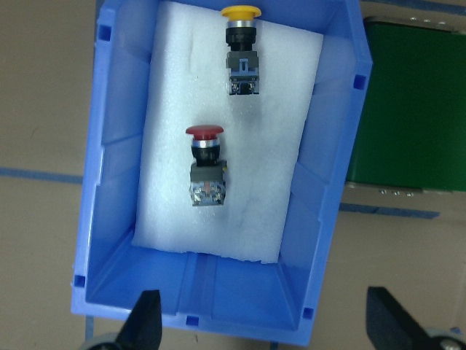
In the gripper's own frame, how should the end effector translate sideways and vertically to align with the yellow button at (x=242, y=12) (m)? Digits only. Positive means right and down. (-0.007, -0.189)
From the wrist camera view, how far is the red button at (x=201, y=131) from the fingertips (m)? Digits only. 0.200
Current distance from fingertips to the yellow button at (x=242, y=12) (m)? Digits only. 0.256
